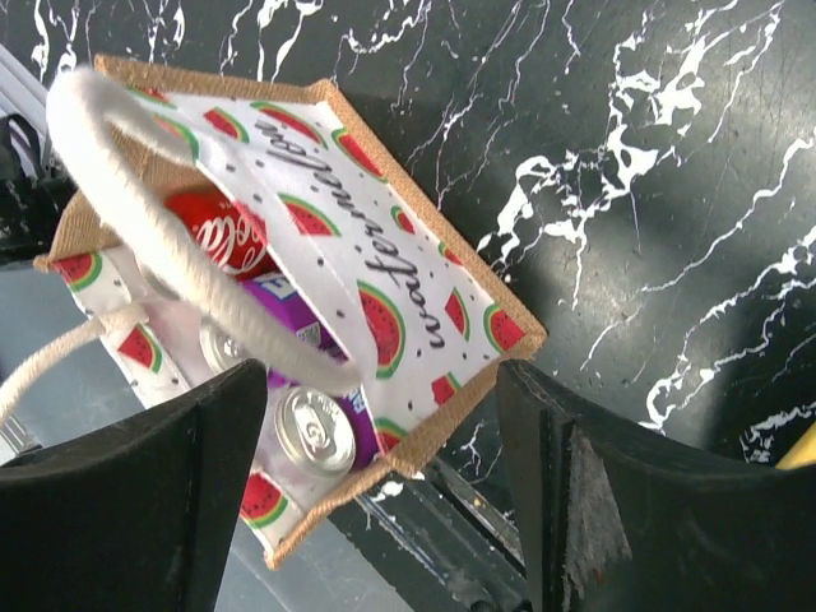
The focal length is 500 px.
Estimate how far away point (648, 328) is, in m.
0.281
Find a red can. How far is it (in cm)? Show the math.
Pixel: (225, 232)
Edge pixels: (192, 191), (264, 272)
Size in pixels = sqrt((264 - 192)**2 + (272 - 191)**2) = 108 px
Actual size ~ 6.1 cm
Depth = focal length * actual size / size in pixels = 500 * 6.1 / 108 = 28.2 cm
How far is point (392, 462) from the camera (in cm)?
19.6
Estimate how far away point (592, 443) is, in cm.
8.3
